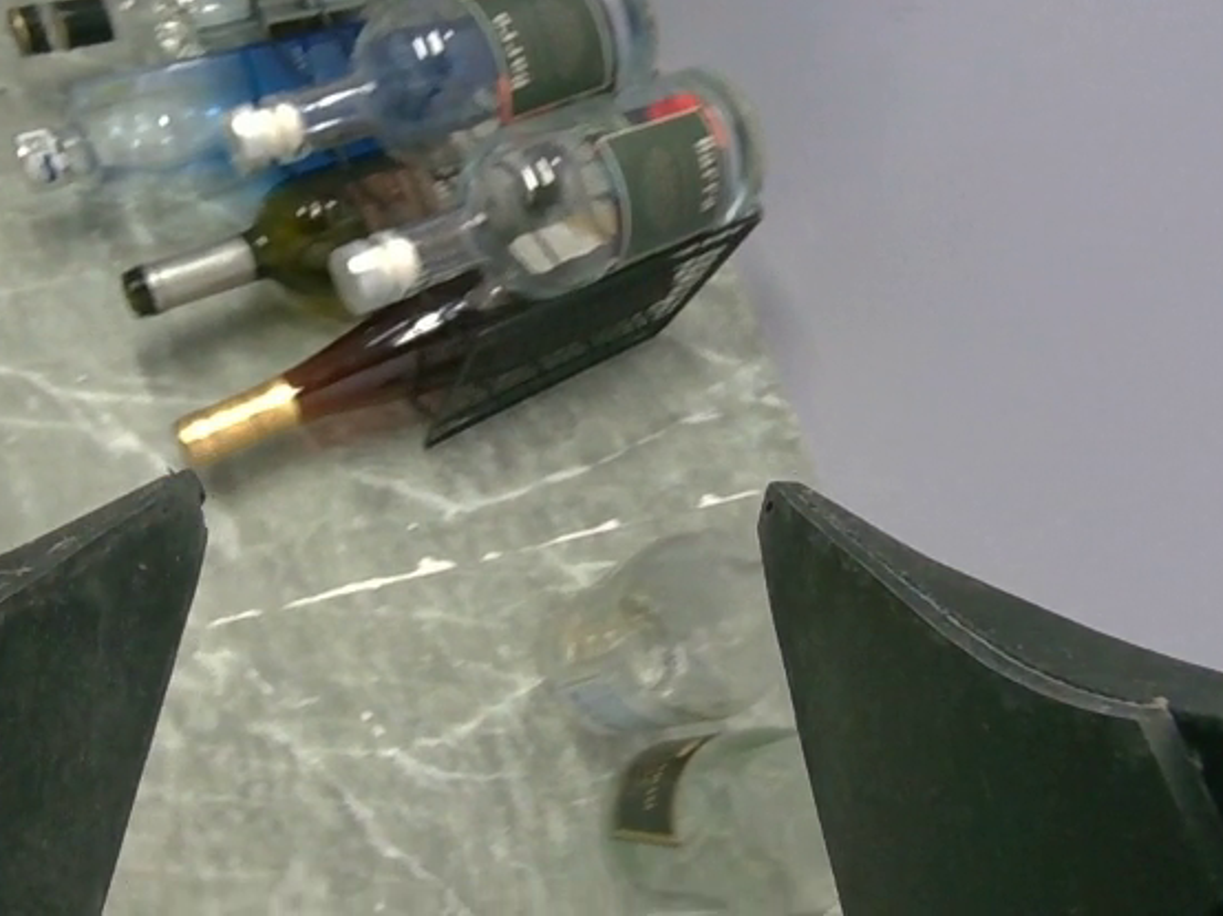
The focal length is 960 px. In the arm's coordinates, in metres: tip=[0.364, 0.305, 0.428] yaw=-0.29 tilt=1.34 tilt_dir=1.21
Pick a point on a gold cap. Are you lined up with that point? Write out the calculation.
Gold cap: at (259, 413)
Going straight down, the gripper lands at: (285, 751)
Offset right in the image ~ -0.035 m
Offset up in the image ~ 0.166 m
Image right, in the arm's axes = (cos(yaw), sin(yaw)) = (cos(-0.29), sin(-0.29)) = (0.958, -0.286)
Image up, in the arm's axes = (-sin(yaw), cos(yaw)) = (0.286, 0.958)
Move = offset right * image right + offset up * image up = -0.035 * (0.958, -0.286) + 0.166 * (0.286, 0.958) = (0.014, 0.169) m
Target = tip + move = (0.364, 0.305) + (0.014, 0.169) = (0.378, 0.474) m
Length of the move = sqrt(0.014**2 + 0.169**2) = 0.170 m
Lined up (within 0.02 m)? 0.170 >= 0.02, so no
